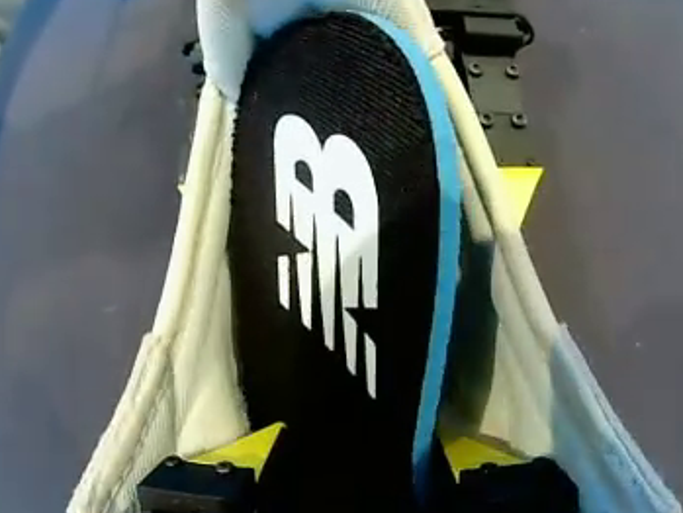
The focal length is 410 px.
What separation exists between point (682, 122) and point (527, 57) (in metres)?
0.09

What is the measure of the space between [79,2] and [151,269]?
297mm

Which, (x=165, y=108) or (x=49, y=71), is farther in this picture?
(x=49, y=71)

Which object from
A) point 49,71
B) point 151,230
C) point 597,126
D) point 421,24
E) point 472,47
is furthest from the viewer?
point 49,71

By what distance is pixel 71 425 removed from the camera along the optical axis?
182 mm

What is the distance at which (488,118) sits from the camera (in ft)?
0.42

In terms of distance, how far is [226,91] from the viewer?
9.3cm

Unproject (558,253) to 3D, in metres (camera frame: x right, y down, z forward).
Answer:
(0.089, -0.002, 0.153)

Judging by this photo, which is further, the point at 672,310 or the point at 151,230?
the point at 151,230

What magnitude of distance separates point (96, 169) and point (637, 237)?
0.29m

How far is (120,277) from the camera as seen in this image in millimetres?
192

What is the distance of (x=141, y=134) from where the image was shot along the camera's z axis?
0.21m

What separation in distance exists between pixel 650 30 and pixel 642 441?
0.22m

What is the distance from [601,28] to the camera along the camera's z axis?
169mm

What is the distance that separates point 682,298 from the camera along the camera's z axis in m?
0.14

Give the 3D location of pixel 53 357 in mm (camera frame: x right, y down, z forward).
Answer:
(-169, 56, 193)

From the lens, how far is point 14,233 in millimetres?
221
